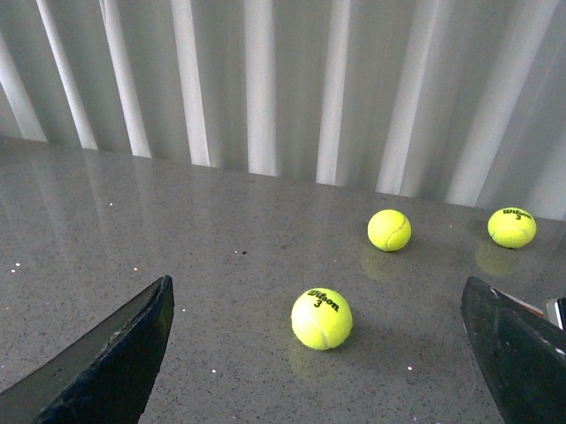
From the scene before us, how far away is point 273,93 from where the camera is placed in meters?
0.683

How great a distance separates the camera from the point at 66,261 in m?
0.511

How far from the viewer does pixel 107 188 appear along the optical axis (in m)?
0.713

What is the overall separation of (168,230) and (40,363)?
0.882 ft

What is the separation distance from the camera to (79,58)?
0.754m

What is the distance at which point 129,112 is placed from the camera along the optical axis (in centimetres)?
79.3

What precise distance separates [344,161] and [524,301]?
393 millimetres

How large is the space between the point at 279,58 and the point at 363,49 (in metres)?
0.150

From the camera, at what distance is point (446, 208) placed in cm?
70.2

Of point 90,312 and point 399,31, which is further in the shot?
point 399,31

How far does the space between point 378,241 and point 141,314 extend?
0.503 meters

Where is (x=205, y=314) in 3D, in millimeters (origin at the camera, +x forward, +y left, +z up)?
(437, 95, -121)

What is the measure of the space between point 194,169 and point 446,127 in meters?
0.536

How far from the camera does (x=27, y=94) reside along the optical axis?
0.854 metres

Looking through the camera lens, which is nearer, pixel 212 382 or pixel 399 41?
pixel 212 382

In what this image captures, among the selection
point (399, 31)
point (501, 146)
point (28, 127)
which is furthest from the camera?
point (28, 127)

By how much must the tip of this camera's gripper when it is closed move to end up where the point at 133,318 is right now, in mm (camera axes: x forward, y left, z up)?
(-23, 42, -1)

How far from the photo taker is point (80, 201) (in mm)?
662

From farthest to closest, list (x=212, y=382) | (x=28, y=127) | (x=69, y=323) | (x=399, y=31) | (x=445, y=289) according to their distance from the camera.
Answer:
(x=28, y=127), (x=399, y=31), (x=445, y=289), (x=69, y=323), (x=212, y=382)

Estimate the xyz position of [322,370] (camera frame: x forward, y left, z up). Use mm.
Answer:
(378, -43, -165)

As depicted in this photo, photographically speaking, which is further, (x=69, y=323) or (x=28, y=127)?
(x=28, y=127)

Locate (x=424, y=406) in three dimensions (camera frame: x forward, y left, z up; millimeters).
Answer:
(349, -142, -189)

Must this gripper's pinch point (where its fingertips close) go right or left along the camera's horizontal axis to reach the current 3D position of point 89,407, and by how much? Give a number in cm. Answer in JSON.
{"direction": "left", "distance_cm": 4.4}

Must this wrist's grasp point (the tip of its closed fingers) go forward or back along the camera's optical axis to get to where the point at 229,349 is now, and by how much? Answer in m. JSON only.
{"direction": "forward", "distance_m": 0.294}

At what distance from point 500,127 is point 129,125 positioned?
769mm

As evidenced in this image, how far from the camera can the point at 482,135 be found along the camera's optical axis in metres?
0.635

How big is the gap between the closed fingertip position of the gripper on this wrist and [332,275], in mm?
422
